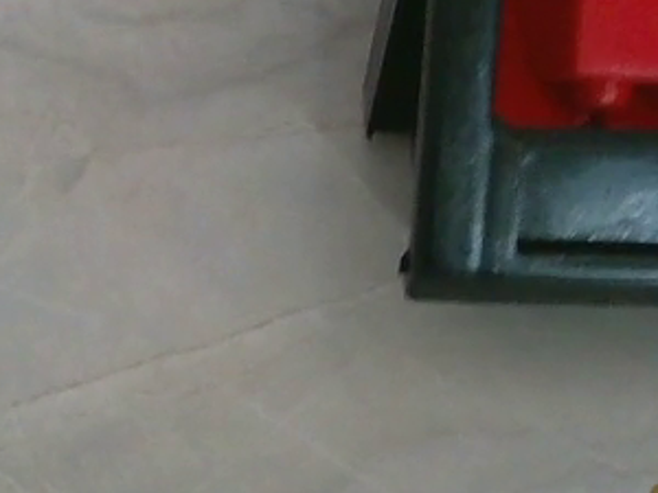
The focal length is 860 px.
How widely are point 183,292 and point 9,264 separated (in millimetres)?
35

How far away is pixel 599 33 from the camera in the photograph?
143 millimetres

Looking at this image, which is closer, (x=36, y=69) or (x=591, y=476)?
(x=591, y=476)

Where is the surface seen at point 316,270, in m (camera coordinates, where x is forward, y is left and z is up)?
(0.171, 0.003, -0.005)

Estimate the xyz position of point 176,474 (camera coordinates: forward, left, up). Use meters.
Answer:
(0.146, 0.026, -0.039)

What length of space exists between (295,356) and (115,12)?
0.100m

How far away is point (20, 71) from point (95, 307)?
0.066 meters

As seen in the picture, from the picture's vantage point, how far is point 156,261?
16.8cm

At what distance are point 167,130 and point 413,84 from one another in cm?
5.3

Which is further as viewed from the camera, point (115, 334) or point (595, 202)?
point (115, 334)

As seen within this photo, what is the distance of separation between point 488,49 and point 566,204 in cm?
2.7

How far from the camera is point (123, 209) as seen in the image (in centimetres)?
17.4

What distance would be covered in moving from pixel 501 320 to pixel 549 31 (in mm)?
54

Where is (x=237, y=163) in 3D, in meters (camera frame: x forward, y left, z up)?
(0.183, 0.020, 0.018)

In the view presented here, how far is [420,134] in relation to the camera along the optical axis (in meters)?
0.133

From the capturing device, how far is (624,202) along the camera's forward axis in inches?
5.41

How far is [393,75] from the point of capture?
177 mm

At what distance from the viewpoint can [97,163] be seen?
0.586 ft

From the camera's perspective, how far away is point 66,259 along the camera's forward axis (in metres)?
0.165

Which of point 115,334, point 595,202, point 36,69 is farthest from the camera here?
point 36,69

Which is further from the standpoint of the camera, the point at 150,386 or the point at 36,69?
the point at 36,69

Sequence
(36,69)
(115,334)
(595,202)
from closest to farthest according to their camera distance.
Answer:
(595,202), (115,334), (36,69)

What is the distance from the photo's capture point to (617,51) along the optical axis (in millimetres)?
143
